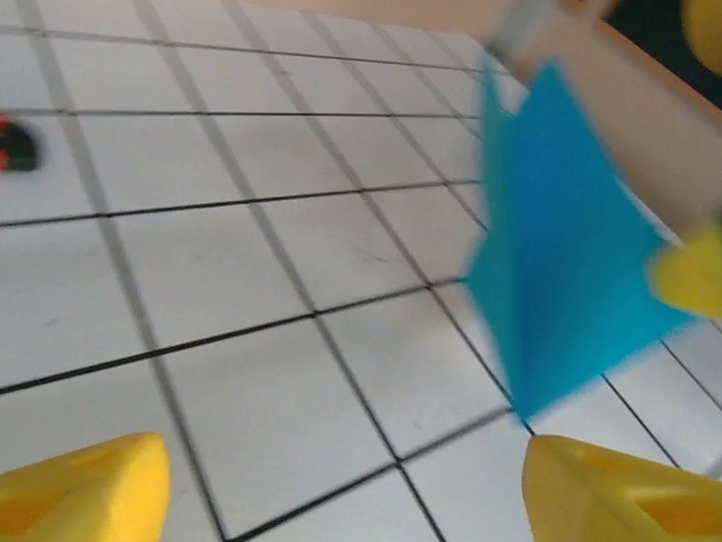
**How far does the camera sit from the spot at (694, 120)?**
0.649 m

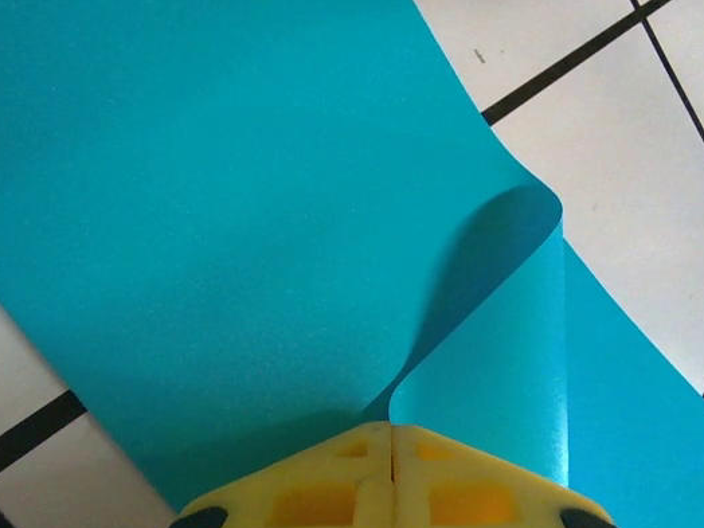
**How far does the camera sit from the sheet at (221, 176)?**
0.092 m

